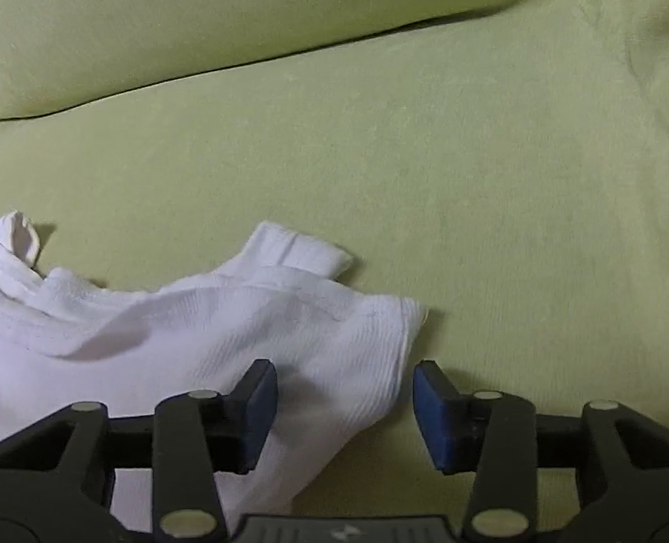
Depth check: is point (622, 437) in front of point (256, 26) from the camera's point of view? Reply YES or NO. YES
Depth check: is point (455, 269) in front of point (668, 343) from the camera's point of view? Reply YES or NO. NO
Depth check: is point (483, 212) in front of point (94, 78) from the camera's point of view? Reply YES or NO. YES
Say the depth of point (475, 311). 15.0cm
